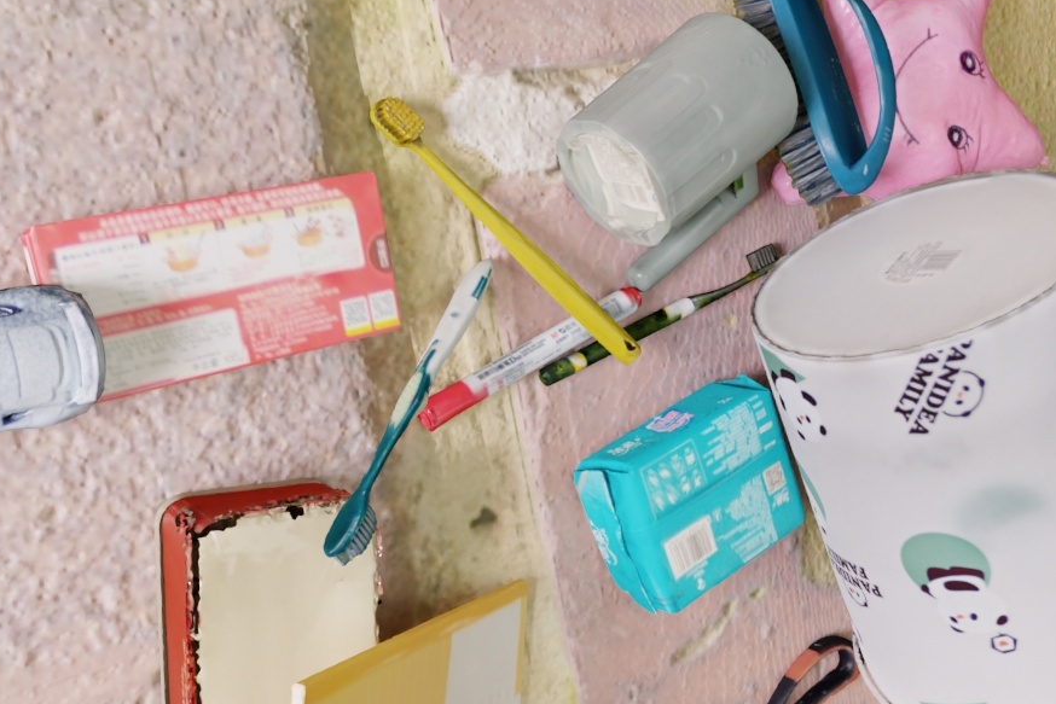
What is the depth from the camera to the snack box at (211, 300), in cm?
48.6
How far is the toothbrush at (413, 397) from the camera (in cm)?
50.8
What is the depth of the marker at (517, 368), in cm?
58.4
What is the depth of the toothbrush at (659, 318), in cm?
63.5
